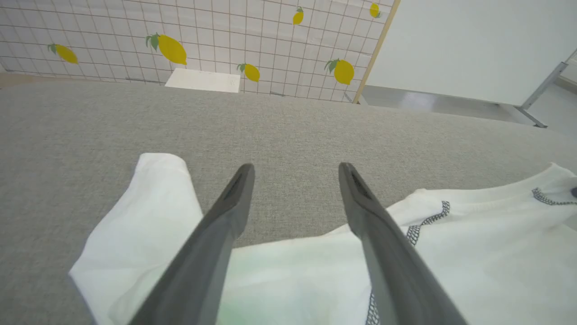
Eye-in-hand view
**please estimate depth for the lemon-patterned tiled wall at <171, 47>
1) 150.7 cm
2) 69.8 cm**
2)

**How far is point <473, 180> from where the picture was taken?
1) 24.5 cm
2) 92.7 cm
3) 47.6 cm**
1)

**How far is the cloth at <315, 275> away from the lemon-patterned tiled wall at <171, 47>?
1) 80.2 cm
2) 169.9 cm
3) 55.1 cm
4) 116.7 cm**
1)

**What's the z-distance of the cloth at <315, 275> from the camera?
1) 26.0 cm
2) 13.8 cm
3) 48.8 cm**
2)

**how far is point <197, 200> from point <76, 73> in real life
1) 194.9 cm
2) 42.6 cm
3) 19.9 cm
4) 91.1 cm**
4)

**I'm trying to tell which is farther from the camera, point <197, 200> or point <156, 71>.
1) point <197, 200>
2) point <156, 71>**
2)

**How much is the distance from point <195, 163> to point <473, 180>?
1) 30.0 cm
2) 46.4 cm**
1)

